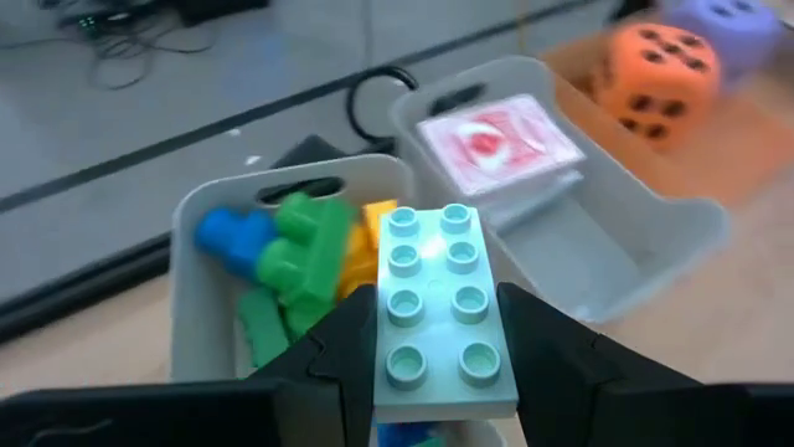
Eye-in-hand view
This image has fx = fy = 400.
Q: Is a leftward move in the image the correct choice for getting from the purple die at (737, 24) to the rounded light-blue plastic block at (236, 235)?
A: yes
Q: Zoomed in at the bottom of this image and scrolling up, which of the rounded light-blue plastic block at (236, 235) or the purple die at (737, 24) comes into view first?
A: the rounded light-blue plastic block
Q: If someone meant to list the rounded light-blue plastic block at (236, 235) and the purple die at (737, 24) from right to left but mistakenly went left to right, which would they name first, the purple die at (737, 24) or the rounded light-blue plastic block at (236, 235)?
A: the rounded light-blue plastic block
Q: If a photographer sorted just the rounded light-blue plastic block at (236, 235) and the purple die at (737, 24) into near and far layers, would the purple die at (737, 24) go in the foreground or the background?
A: the background
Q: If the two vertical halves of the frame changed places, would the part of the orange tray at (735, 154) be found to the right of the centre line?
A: no
